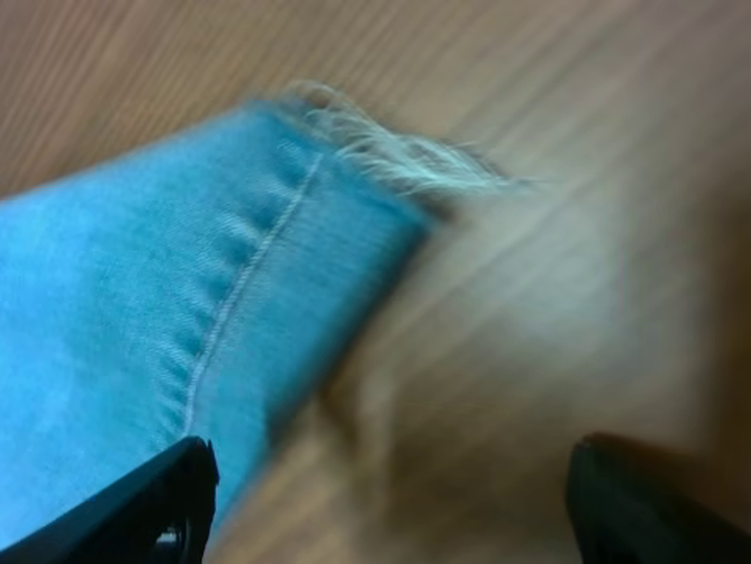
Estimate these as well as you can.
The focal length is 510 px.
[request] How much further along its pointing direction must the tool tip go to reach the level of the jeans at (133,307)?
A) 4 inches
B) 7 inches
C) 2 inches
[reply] C
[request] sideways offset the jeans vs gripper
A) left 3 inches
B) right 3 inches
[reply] A
